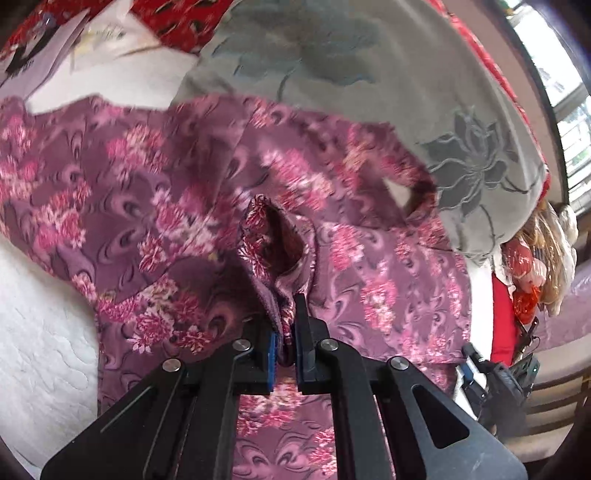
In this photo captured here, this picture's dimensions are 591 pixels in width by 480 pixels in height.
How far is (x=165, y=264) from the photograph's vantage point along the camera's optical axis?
13.9 centimetres

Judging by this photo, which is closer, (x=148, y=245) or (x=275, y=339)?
(x=275, y=339)

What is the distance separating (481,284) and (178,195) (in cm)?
60.9

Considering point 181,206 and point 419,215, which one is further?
point 419,215

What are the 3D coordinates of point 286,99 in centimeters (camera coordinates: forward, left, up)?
(17.8, 0.1, 13.0)

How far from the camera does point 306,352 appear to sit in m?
0.077

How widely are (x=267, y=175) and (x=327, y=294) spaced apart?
10.2cm

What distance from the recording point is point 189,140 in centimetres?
16.4

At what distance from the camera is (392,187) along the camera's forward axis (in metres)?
0.217

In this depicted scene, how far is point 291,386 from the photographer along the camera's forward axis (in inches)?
5.70

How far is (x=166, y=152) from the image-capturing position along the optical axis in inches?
6.31

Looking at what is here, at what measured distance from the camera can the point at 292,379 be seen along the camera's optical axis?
147 millimetres

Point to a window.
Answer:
(565, 85)

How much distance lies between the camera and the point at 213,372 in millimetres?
63

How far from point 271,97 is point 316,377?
20.9 centimetres

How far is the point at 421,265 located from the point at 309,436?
229mm

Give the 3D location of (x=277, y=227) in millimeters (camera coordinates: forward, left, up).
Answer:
(127, 6, 9)

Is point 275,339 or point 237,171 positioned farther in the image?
point 237,171
